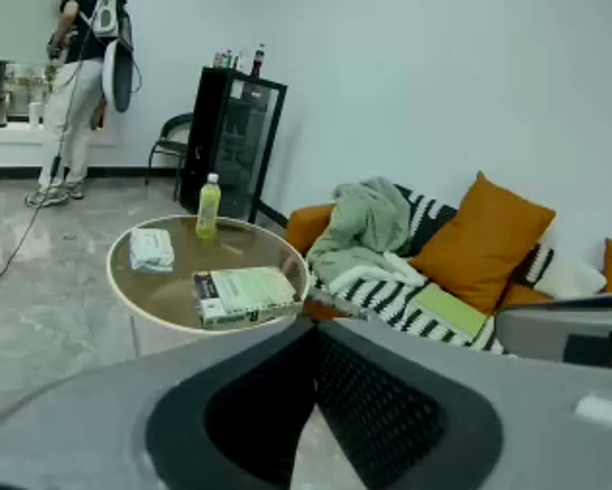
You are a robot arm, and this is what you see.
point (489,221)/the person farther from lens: the person
